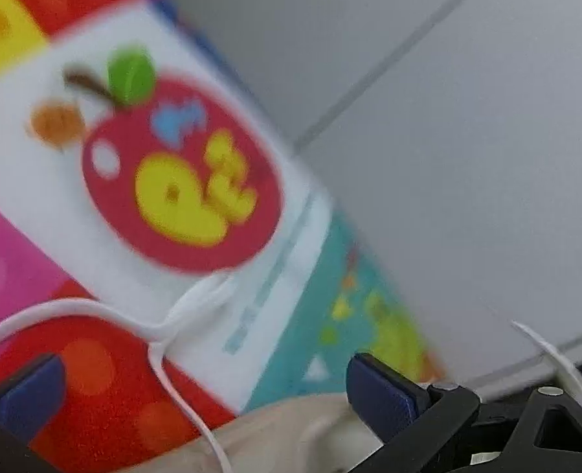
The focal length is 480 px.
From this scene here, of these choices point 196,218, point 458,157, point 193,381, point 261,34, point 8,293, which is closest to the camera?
point 8,293

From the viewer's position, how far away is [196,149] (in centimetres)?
26.9

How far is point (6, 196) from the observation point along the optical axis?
18.1cm

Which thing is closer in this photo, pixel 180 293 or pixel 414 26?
pixel 180 293

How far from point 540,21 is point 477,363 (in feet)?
1.139

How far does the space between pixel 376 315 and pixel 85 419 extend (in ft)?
0.655

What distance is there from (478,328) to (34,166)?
43.3 centimetres

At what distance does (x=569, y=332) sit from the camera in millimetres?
396

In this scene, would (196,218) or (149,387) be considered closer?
(149,387)

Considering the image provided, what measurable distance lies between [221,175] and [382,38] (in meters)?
0.381

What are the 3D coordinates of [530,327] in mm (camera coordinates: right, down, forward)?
(237, 85, 427)

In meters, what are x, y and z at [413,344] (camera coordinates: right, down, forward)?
(0.087, 0.073, 0.325)

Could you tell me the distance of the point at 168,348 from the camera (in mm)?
202

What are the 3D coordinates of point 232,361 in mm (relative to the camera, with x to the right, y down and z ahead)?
(-27, 59, 221)

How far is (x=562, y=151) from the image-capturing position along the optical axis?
0.400 metres

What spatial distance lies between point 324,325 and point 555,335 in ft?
0.901

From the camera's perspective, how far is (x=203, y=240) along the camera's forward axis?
242 mm

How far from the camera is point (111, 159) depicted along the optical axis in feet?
0.741

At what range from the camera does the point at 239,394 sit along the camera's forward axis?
21.5cm

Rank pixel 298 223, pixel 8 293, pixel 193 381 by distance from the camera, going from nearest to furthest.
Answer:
pixel 8 293
pixel 193 381
pixel 298 223

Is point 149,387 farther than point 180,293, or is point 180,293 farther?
point 180,293

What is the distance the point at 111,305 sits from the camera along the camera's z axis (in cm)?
19.3

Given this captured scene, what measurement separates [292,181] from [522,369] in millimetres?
302
